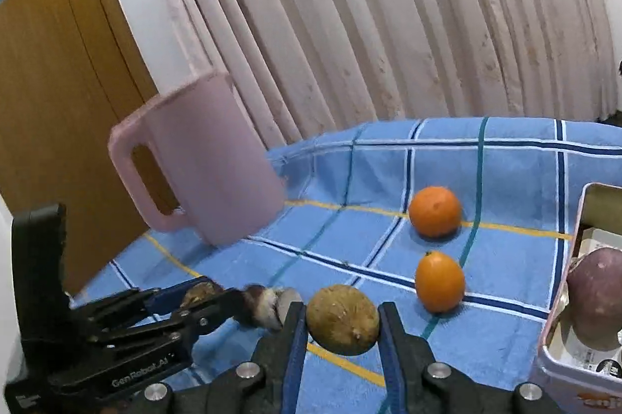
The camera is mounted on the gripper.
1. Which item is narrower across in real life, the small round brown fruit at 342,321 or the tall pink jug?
The small round brown fruit
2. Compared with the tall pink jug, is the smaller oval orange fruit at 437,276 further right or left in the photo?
Right
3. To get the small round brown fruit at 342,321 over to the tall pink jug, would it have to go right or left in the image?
Left
